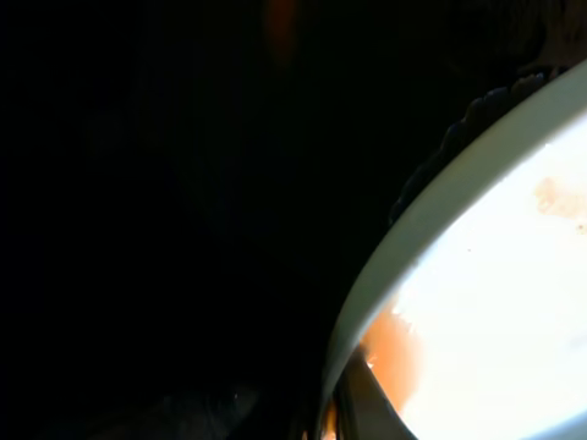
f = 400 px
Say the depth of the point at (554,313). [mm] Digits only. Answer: 112
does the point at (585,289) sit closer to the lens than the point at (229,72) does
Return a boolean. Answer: False
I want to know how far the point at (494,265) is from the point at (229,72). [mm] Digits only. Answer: 73
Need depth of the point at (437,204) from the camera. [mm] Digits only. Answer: 67
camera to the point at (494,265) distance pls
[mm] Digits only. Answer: 91
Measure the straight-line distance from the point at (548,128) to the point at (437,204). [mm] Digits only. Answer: 21
